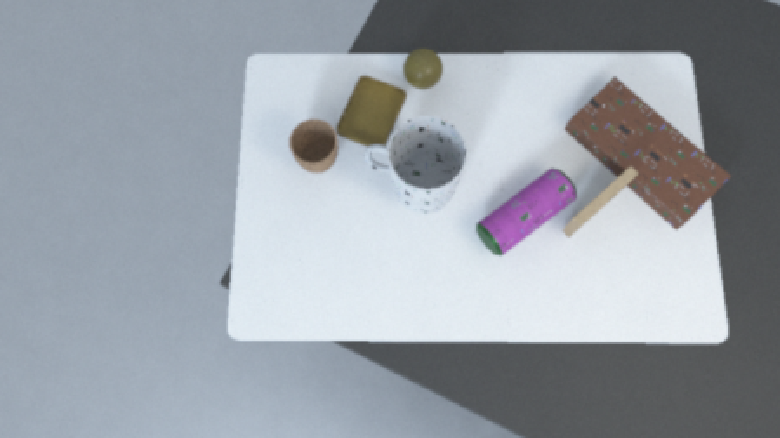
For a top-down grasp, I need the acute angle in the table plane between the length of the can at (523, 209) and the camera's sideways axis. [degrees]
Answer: 37
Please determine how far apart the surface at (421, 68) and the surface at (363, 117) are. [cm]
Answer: 10.8
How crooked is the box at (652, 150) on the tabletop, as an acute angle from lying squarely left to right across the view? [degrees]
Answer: 46
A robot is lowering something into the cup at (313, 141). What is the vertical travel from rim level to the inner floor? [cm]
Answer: 5.9
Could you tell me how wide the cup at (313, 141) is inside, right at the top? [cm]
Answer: 5.8
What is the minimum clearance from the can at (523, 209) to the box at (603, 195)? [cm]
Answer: 1.7
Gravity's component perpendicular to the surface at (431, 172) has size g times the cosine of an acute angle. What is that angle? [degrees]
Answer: 0
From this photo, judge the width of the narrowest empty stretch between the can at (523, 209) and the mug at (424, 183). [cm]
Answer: 4.8
